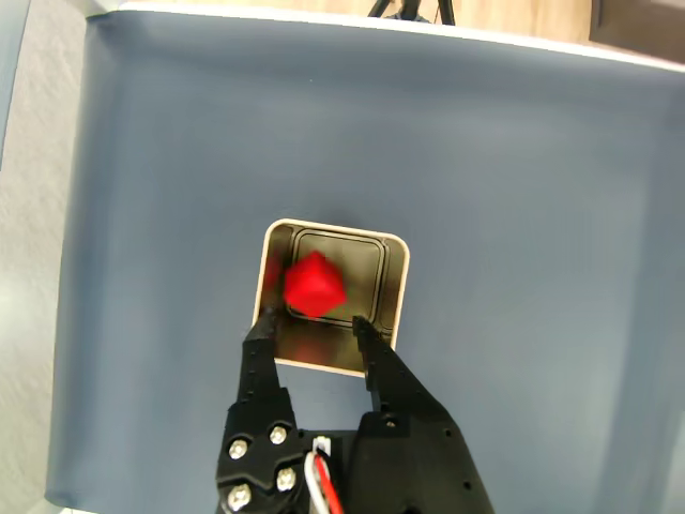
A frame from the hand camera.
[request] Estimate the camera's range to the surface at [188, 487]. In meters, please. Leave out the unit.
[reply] 0.218
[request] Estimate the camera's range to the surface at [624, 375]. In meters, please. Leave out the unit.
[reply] 0.193
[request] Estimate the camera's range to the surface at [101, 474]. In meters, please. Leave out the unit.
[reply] 0.221
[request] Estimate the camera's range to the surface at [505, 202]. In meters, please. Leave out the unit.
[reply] 0.193
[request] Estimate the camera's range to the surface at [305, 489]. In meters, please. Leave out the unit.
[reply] 0.068
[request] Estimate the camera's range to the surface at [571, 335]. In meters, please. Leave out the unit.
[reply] 0.196
